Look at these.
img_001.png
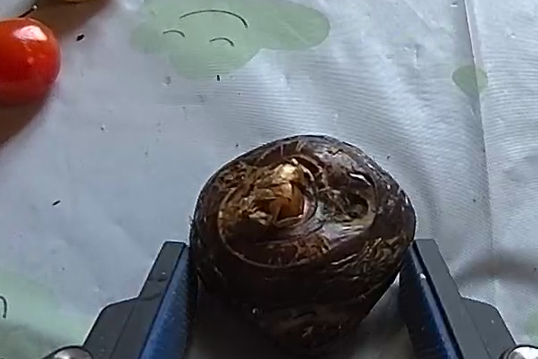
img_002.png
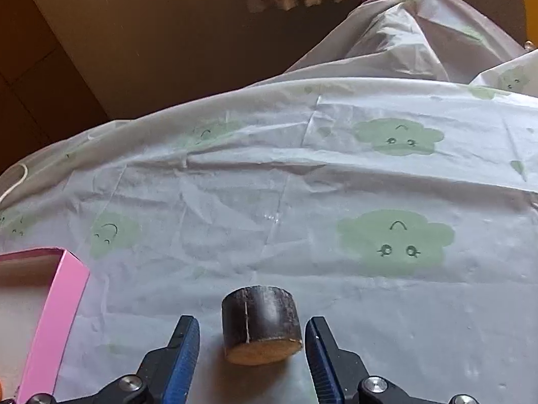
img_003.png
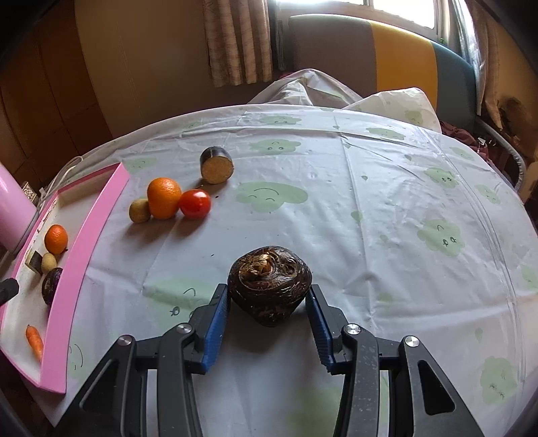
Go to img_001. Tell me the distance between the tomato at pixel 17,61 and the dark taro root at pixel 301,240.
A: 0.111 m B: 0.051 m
A: 0.111 m

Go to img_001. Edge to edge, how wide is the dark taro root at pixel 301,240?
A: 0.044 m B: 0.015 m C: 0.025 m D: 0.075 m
A: 0.044 m

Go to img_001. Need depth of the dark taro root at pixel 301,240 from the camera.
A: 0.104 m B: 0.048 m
A: 0.104 m

